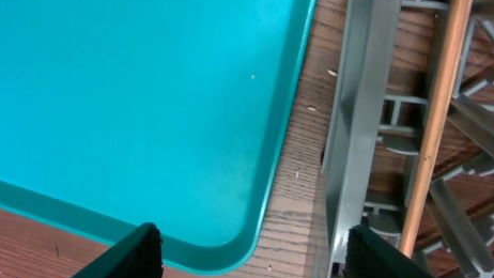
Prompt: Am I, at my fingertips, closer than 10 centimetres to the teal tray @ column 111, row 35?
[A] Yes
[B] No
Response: [B]

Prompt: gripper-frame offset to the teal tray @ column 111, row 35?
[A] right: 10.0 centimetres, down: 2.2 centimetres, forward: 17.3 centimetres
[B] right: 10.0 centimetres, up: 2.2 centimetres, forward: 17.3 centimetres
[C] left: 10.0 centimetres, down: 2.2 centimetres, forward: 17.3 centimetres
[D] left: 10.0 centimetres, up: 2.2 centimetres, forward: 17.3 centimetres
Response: [D]

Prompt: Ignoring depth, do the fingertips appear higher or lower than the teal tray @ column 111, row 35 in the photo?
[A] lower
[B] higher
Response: [A]

